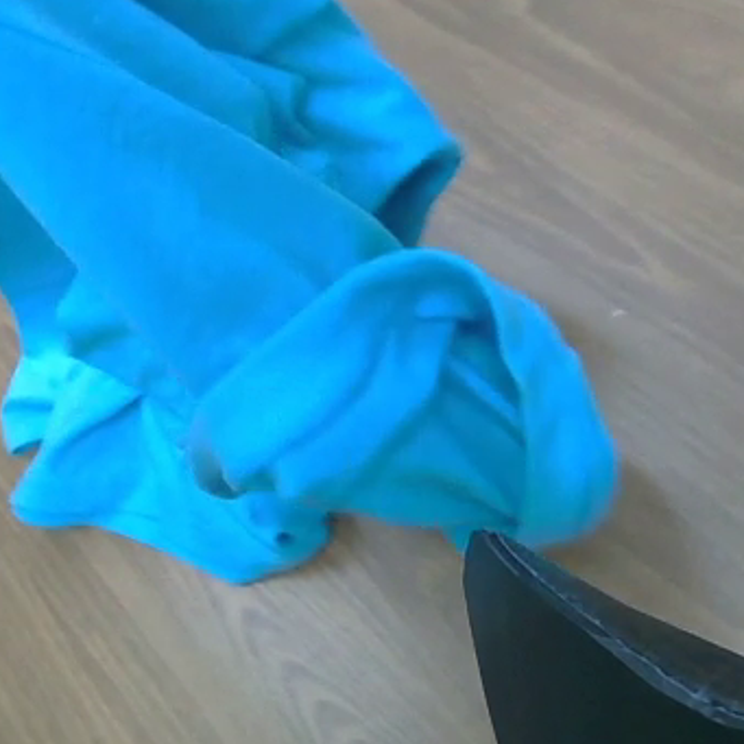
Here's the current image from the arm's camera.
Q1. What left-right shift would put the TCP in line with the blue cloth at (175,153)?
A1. Left by 0.4 inches.

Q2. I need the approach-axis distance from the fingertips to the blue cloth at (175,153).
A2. About 2.7 inches.

